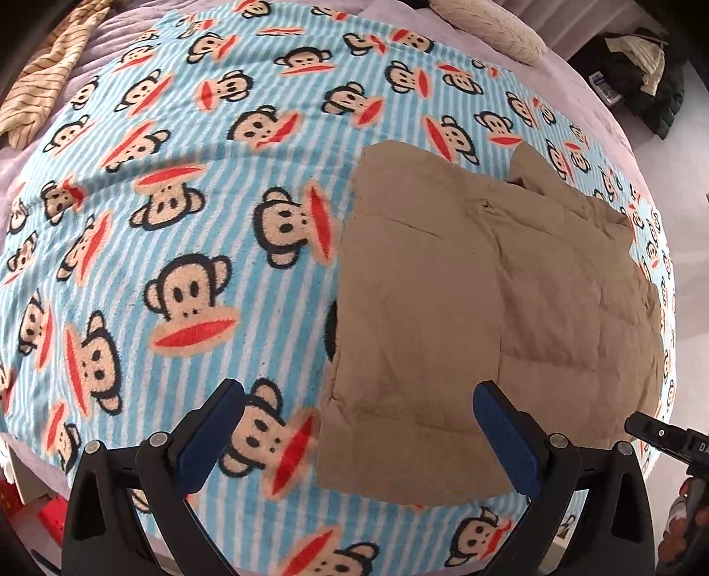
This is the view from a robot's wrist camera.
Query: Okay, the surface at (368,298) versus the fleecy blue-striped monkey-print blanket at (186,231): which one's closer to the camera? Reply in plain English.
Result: The surface at (368,298).
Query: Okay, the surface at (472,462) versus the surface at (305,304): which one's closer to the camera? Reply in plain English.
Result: The surface at (472,462).
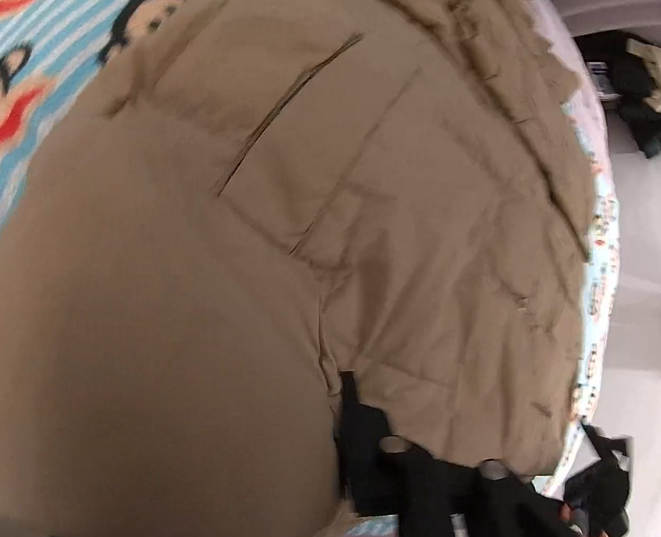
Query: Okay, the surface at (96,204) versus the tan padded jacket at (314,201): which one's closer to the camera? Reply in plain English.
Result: The surface at (96,204).
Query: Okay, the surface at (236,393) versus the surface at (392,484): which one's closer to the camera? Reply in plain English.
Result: The surface at (392,484).
